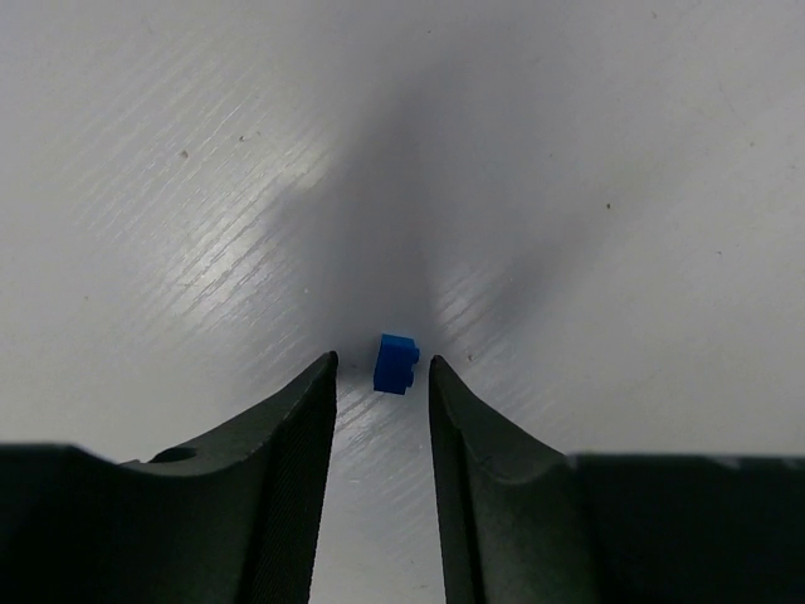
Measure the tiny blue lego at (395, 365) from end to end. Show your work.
Real size ≈ 1.7 cm
Opposite edges: (391, 392), (401, 336)
Size in the image = √((401 - 391)² + (392 - 336)²) = 57 px
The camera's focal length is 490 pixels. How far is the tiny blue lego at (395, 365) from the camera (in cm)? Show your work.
Distance = focal length · real size / size in the image = 490 · 1.7 / 57 = 14.6 cm
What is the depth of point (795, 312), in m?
0.157
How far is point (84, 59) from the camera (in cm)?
12.1
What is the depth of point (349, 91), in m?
0.128
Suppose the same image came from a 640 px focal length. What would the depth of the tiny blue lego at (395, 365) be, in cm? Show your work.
Distance = focal length · real size / size in the image = 640 · 1.7 / 57 = 19.1 cm
